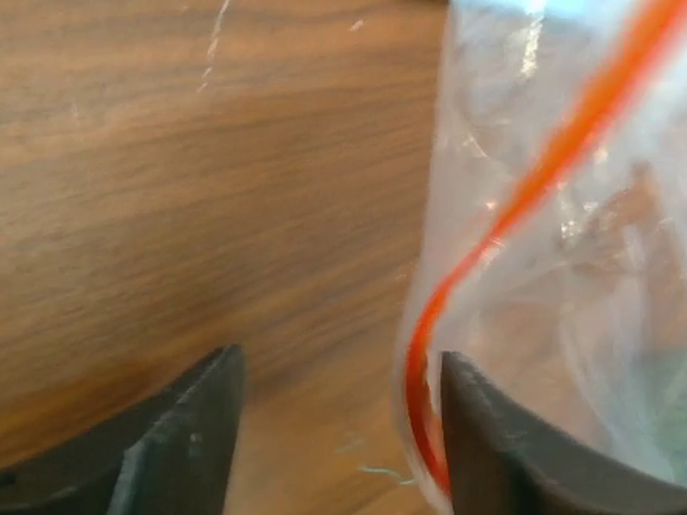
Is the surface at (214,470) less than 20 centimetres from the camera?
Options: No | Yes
Yes
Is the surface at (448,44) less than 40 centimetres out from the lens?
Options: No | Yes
Yes
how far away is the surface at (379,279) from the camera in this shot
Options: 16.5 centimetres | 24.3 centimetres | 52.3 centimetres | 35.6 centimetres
24.3 centimetres
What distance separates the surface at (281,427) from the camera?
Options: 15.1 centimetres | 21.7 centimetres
21.7 centimetres
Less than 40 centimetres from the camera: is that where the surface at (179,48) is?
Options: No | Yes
Yes
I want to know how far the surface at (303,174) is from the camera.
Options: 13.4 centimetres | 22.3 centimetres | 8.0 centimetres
22.3 centimetres
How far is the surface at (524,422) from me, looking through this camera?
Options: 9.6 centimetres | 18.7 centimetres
9.6 centimetres
